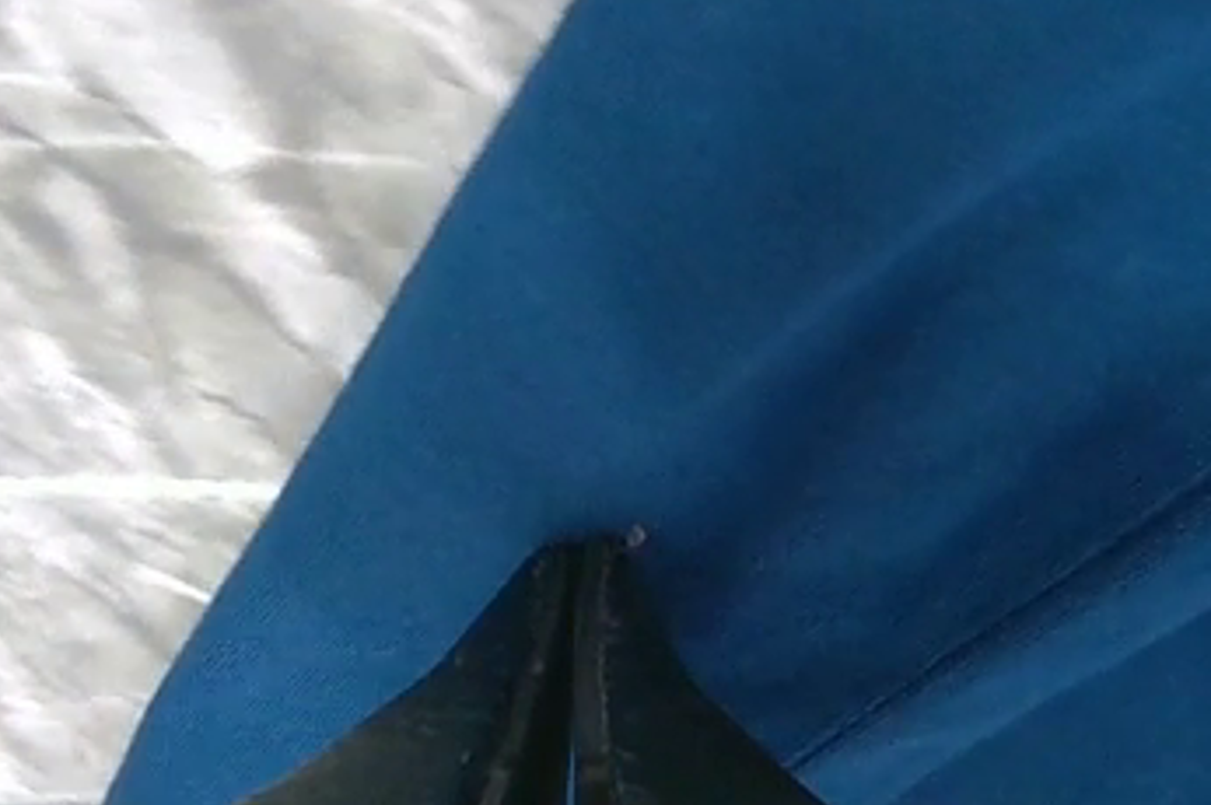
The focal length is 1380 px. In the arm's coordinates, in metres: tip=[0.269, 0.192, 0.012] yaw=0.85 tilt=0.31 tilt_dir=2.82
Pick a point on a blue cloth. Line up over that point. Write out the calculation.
Blue cloth: pixel (1090, 204)
Where the gripper would land: (573, 579)
Offset right in the image ≈ 0.046 m
Offset up in the image ≈ 0.049 m
Image right, in the arm's axes = (cos(yaw), sin(yaw)) = (cos(0.85), sin(0.85)) = (0.660, 0.751)
Image up, in the arm's axes = (-sin(yaw), cos(yaw)) = (-0.751, 0.660)
Move = offset right · image right + offset up · image up = 0.046 · (0.660, 0.751) + 0.049 · (-0.751, 0.660) = (-0.006, 0.067) m
Target = tip + move = (0.269, 0.192) + (-0.006, 0.067) = (0.263, 0.259) m
Distance to move = √((-0.006)² + 0.067²) = 0.067 m
Lined up before the move (within 0.02 m)? 0.067 ≥ 0.02, so no
